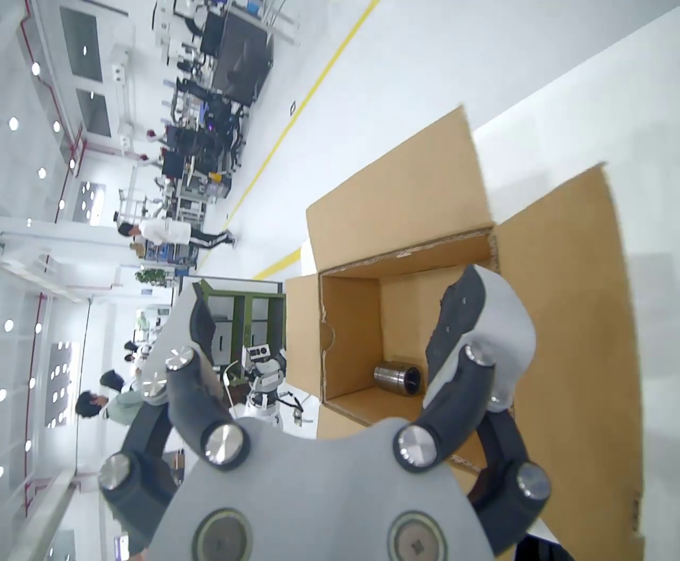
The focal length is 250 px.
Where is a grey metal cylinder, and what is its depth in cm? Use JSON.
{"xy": [400, 379], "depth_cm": 43.3}
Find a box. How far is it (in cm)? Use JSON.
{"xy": [397, 232], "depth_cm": 31.7}
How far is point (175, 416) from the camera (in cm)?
6.5
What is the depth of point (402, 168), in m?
0.296
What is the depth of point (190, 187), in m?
4.669
